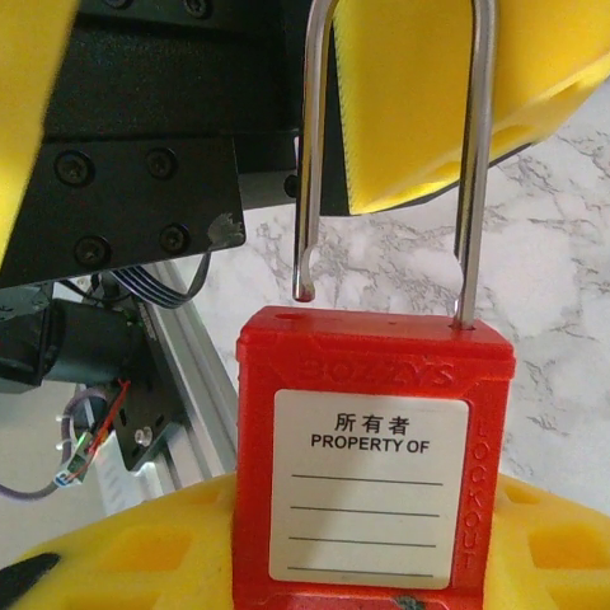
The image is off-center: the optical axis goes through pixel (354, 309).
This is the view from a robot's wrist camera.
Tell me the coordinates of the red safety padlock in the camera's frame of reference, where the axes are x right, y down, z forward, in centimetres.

(0.3, 1.4, 6.7)

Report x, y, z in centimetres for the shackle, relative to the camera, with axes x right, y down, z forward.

(-0.6, -3.2, 7.7)

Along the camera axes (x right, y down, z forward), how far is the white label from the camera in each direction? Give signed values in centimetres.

(0.2, 2.2, 6.8)

